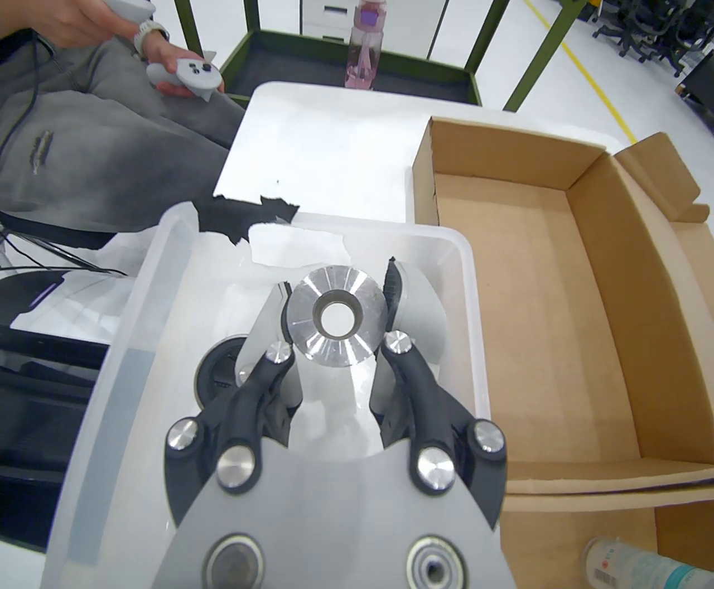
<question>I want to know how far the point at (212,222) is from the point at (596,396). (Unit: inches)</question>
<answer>Looks like 13.9 in.</answer>
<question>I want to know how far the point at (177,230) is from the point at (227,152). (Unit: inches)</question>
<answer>Looks like 12.3 in.</answer>
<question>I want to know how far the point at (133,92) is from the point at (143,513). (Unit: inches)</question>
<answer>Looks like 22.9 in.</answer>
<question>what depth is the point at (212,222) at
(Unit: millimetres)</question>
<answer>Maybe 177 mm.</answer>
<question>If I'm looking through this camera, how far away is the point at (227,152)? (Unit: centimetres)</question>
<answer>Somewhere near 41.4 cm.</answer>
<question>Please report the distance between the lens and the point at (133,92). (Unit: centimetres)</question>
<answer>About 41.4 cm.</answer>
